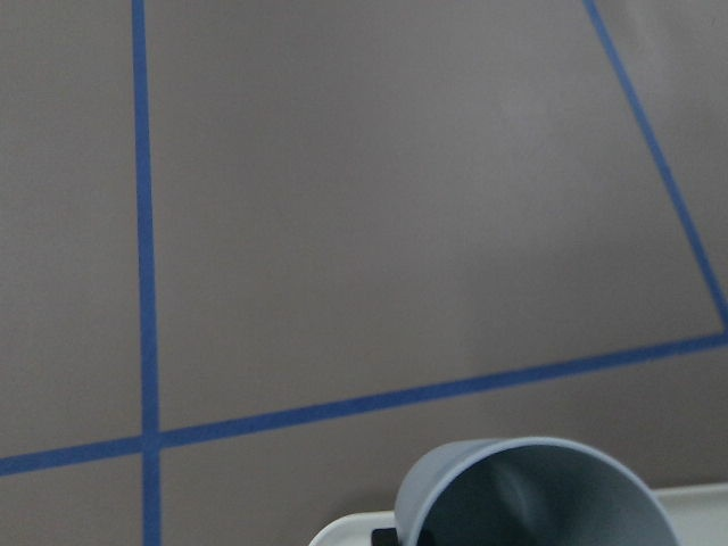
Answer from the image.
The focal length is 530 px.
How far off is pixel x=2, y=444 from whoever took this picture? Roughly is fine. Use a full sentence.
The picture puts pixel x=2, y=444 at a depth of 30 cm.

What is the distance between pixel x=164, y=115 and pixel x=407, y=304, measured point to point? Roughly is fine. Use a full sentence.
Pixel x=407, y=304 lies at a distance from pixel x=164, y=115 of about 23 cm.

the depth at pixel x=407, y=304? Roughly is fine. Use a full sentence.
In camera coordinates, pixel x=407, y=304 has a depth of 36 cm.

